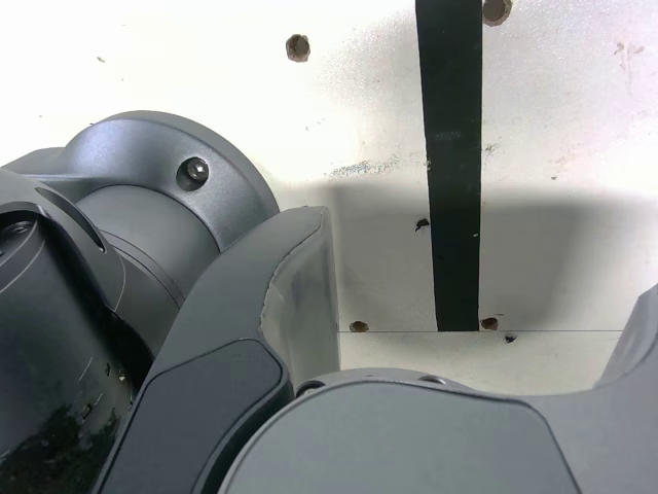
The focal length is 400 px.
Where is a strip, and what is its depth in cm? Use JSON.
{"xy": [450, 166], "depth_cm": 15.4}
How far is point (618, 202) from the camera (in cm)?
15.1
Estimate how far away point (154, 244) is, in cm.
13.7
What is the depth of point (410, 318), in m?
0.203
